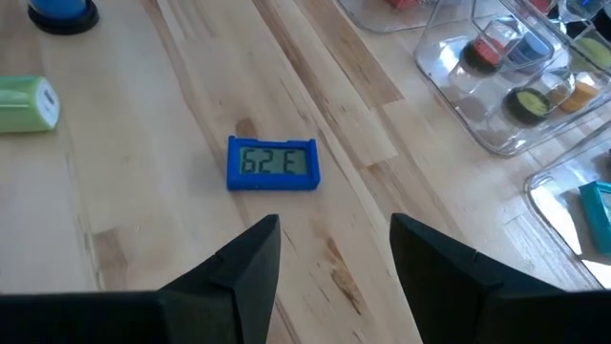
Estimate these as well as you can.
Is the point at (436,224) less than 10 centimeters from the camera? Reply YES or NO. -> NO.
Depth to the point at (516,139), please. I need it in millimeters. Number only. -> 297
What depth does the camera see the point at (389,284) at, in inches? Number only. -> 8.0
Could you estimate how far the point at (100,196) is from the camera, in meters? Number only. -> 0.189
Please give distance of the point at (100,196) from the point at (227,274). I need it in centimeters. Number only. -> 16.8
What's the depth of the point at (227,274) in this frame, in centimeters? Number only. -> 6.4
